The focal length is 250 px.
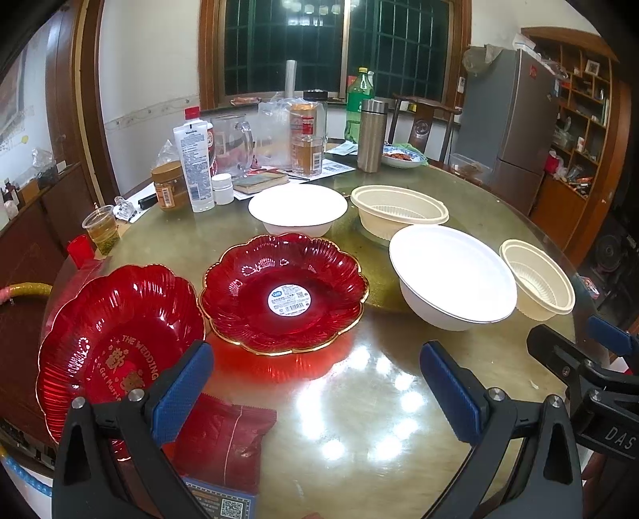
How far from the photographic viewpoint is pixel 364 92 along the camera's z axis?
70.2cm

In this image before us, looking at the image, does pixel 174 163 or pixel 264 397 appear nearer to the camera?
pixel 264 397

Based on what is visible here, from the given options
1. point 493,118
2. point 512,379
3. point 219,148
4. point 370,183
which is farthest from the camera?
point 493,118

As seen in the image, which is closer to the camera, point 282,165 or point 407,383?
point 407,383

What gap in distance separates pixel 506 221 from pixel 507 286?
0.437m

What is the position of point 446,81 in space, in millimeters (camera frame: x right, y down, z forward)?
(997, -1459, 1275)

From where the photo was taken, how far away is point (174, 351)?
0.189 metres

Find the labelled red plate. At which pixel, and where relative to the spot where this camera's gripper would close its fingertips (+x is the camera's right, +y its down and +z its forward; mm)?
(284, 292), offset (-34, -12, 124)

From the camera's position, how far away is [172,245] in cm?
35.7

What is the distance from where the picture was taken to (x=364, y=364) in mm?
230

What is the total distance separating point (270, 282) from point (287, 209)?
132mm

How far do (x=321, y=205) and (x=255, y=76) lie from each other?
1565mm

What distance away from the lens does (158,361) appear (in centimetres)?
17.9

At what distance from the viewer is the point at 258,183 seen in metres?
0.443

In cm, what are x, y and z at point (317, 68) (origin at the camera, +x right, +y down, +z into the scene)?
(0.4, -136.4, 125.2)

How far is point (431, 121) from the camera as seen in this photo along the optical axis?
115.2 cm

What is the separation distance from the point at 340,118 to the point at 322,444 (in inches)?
69.61

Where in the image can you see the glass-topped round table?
[360, 419]

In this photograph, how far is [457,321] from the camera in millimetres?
174

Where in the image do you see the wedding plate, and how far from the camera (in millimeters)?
(116, 339), 184 millimeters
